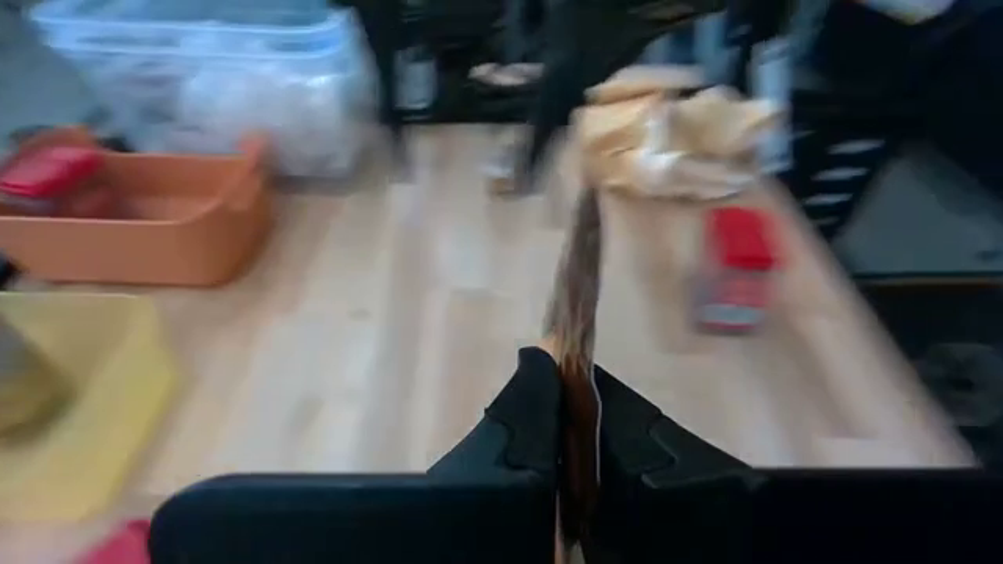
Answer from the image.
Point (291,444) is 0.0 centimetres above the table.
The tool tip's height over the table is 22.4 centimetres.
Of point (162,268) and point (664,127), point (664,127) is higher.
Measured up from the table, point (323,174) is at 1.8 centimetres.
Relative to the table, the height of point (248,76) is 12.3 centimetres.
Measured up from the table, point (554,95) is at 22.7 centimetres.
